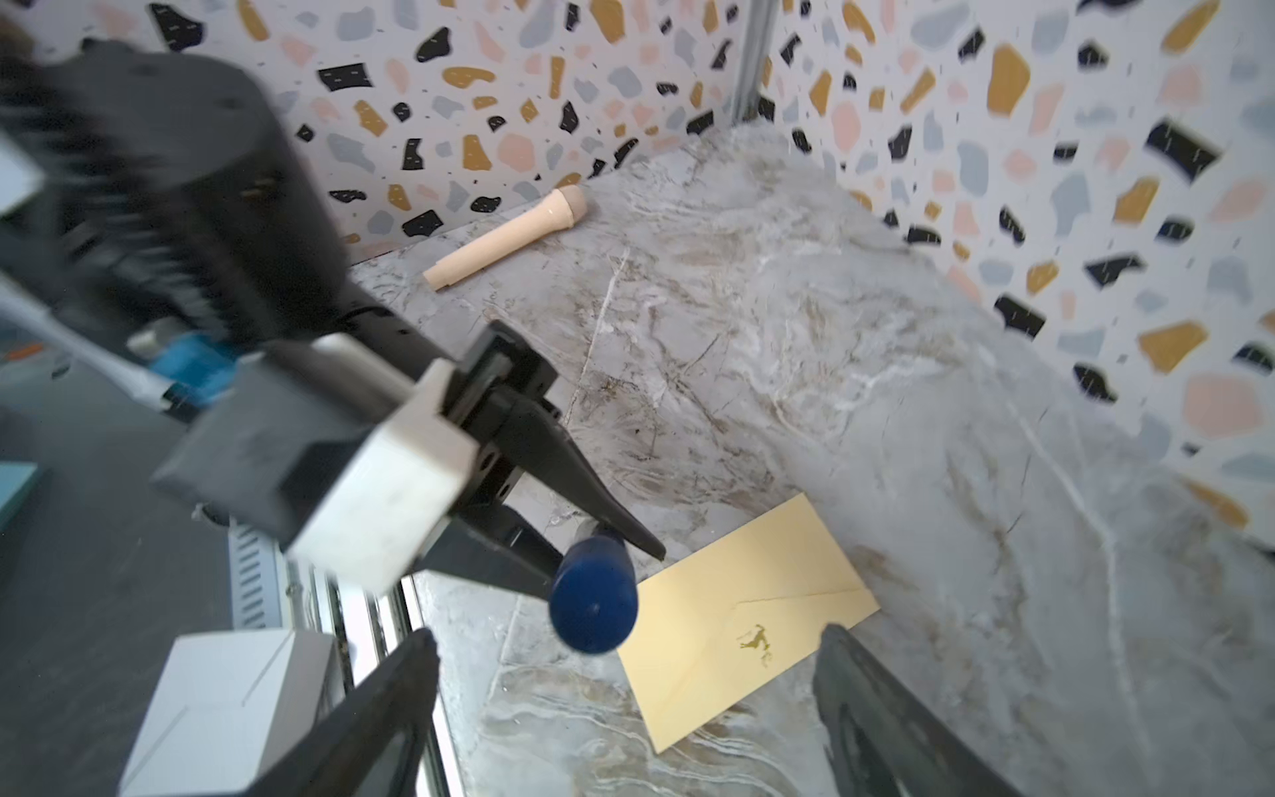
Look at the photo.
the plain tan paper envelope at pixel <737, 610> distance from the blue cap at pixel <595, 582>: 31.7 cm
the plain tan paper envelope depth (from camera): 39.0 cm
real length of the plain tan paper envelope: 21.9 cm
